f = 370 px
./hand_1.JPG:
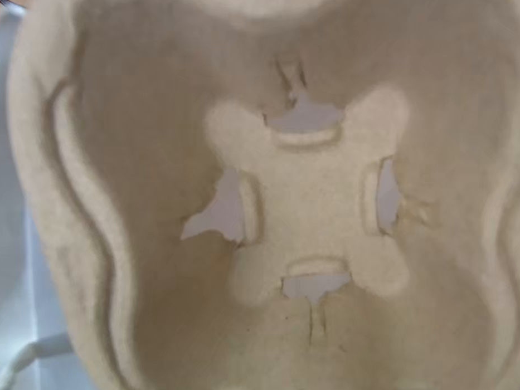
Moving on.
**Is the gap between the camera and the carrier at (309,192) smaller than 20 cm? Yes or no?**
Yes.

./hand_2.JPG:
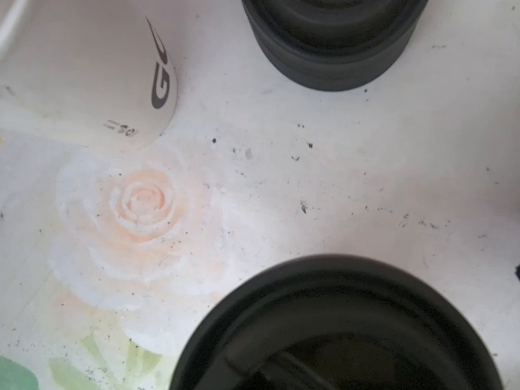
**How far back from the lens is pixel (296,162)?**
Roughly 20.8 cm from the viewpoint.

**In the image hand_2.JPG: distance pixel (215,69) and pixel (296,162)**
Just about 6.3 cm.

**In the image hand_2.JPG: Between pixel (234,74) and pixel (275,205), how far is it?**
Just about 6.9 cm.

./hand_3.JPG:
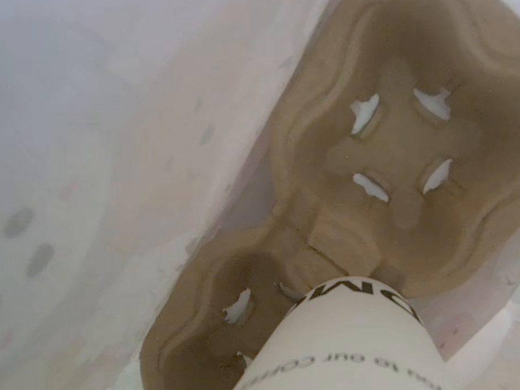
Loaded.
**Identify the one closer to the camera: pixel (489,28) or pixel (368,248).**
Pixel (489,28) is in front.

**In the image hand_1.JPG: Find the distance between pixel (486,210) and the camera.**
7.4 cm.

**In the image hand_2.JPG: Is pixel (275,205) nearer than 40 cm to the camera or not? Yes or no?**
Yes.

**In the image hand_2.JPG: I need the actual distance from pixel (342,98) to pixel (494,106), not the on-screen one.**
Best guess: 8.0 cm.

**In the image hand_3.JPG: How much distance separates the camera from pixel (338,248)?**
That's 15.6 cm.

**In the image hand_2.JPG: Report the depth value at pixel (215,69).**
It's 22.2 cm away.

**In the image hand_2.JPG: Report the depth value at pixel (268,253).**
20.7 cm, roughly.

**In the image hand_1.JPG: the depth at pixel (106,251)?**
Pixel (106,251) sits about 8.5 cm away.

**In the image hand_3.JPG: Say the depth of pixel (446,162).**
Estimated at 15.7 cm.

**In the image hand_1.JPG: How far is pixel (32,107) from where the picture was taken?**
Estimated at 8.1 cm.

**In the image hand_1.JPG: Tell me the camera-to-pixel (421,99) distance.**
Close to 9.3 cm.

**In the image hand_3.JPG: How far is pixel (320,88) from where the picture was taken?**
That's 15.7 cm.

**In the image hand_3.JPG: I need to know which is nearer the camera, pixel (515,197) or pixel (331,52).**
Pixel (515,197) is nearer the lens.

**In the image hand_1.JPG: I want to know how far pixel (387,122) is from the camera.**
Approximately 10.3 cm.

